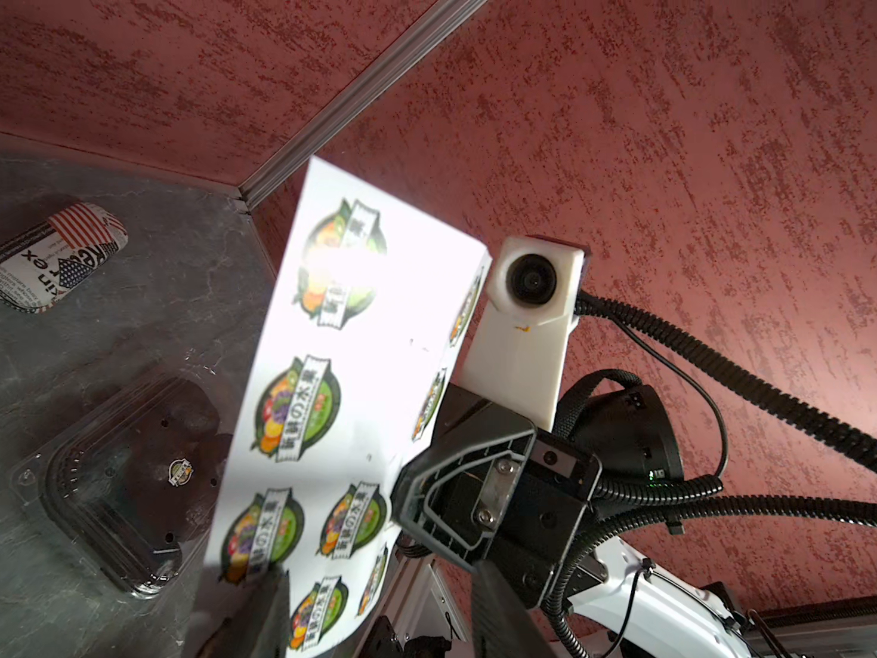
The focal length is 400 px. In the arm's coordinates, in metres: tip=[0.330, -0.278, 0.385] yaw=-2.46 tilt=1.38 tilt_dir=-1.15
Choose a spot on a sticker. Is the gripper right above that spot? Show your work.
Sticker: pixel (343, 252)
Where the gripper would land: (308, 602)
Error right in the image ≈ -0.050 m (as if seen from straight overhead; perspective puts the point's pixel right of the landing spot)
Error up in the image ≈ 0.045 m
Image right, in the arm's axes = (cos(yaw), sin(yaw)) = (cos(-2.46), sin(-2.46)) = (-0.777, -0.630)
Image up, in the arm's axes = (-sin(yaw), cos(yaw)) = (0.630, -0.777)
Move = error right · image right + error up · image up = -0.050 · (-0.777, -0.630) + 0.045 · (0.630, -0.777) = (0.067, -0.003) m
Target = tip + move = (0.330, -0.278) + (0.067, -0.003) = (0.397, -0.281) m
Length of the move = √(0.067² + (-0.003)²) = 0.067 m
Lined up (within 0.02 m)? 0.067 ≥ 0.02, so no
